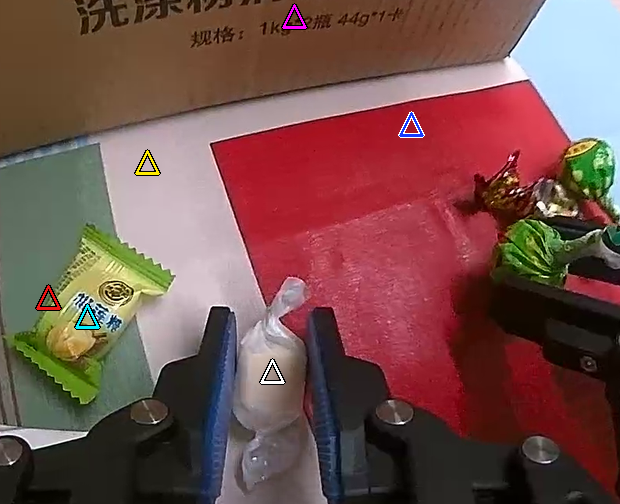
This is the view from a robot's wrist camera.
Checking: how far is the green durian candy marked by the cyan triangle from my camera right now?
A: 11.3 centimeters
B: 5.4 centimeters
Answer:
A
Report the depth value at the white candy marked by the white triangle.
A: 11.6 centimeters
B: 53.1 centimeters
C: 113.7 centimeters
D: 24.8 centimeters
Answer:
A
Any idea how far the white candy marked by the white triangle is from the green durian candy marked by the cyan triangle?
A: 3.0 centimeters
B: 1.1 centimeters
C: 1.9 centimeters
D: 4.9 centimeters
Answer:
D
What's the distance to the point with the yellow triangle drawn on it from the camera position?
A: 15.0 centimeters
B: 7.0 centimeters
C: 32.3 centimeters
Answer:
A
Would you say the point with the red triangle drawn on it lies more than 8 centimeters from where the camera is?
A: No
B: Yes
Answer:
B
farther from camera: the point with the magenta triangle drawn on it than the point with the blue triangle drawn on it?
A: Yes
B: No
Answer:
B
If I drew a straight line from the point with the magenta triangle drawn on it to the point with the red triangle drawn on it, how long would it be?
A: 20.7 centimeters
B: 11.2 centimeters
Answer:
B
